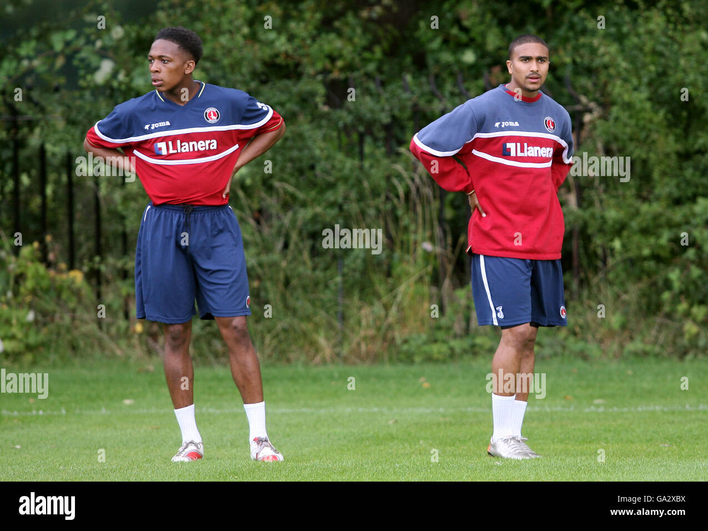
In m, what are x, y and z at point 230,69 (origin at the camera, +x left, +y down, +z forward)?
(1.30, -2.06, 20.20)

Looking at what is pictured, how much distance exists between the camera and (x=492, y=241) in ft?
32.4

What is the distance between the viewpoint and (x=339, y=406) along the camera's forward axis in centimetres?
1437

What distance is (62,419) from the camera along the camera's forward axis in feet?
43.8

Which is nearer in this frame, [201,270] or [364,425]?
[201,270]

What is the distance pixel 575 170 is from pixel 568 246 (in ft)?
3.92

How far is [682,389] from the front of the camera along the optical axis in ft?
49.5

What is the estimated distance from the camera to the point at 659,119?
1838cm

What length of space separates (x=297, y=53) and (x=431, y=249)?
501 centimetres

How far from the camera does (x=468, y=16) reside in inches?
950

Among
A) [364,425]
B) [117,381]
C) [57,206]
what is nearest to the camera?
[364,425]

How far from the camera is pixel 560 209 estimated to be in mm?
10196

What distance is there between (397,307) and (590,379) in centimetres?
298

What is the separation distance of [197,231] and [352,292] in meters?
9.40

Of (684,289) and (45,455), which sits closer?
(45,455)

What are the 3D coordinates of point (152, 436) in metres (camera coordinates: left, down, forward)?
(1.23, 1.05, 11.80)

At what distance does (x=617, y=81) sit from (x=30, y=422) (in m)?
7.99

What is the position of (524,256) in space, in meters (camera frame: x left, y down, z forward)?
(-0.87, -0.05, 9.83)

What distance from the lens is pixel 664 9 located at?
21410 millimetres

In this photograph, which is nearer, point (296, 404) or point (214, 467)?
point (214, 467)

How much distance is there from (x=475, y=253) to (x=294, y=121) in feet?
32.3

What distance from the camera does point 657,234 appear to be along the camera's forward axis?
18.2 meters

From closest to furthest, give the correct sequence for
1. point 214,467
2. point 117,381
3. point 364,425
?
1. point 214,467
2. point 364,425
3. point 117,381
